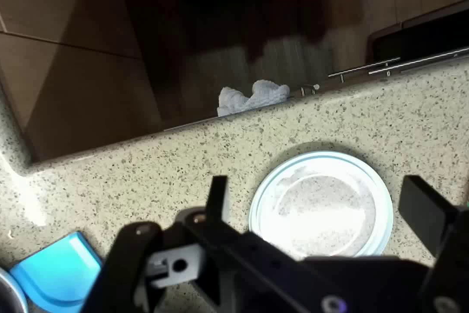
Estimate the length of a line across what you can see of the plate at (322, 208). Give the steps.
Actual span ≈ 18.5 cm
Opposite edges: (250, 208), (391, 200)
Span in the image = √((391 − 250)² + (208 − 200)²) = 141 px
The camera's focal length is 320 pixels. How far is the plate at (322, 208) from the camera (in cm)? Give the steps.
Depth = focal length × actual span / span in the image = 320 × 18.5 / 141 = 42.0 cm
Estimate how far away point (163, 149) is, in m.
0.40
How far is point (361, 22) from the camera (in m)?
1.14
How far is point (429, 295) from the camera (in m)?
0.07
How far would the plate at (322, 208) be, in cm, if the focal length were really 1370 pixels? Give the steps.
Depth = focal length × actual span / span in the image = 1370 × 18.5 / 141 = 179.8 cm
